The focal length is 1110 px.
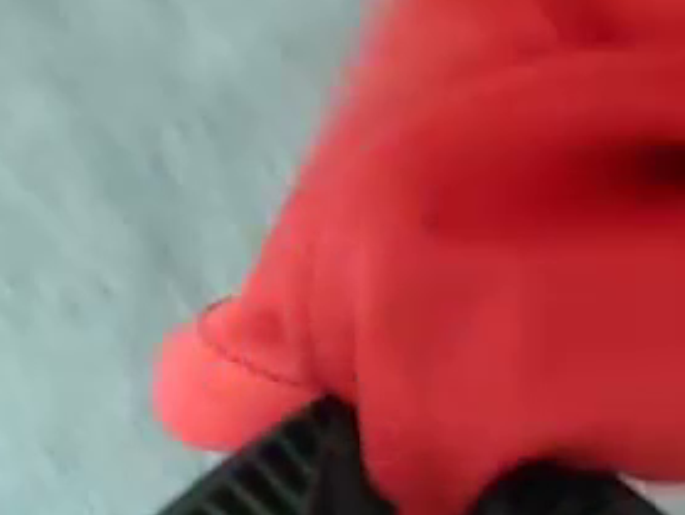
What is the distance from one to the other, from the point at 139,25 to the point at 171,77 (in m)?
0.016

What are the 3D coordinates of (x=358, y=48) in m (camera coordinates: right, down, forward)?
(0.004, -0.050, 0.264)

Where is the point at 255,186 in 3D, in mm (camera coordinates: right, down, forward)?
(-21, -17, 274)

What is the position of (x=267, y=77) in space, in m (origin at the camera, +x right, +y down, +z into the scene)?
(-0.018, -0.044, 0.272)

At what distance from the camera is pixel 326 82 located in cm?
26.7

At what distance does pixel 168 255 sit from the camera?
0.282 meters

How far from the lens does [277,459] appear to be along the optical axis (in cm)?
12.0

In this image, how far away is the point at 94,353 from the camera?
290mm

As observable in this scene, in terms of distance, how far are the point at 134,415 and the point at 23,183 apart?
66mm

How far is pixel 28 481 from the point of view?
30.0cm

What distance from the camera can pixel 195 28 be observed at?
27.9cm

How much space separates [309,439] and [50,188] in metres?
0.187

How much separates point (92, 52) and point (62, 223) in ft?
0.143

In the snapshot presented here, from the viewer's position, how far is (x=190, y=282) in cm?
28.0

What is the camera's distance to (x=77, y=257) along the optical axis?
0.954ft

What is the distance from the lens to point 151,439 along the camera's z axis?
0.941 feet
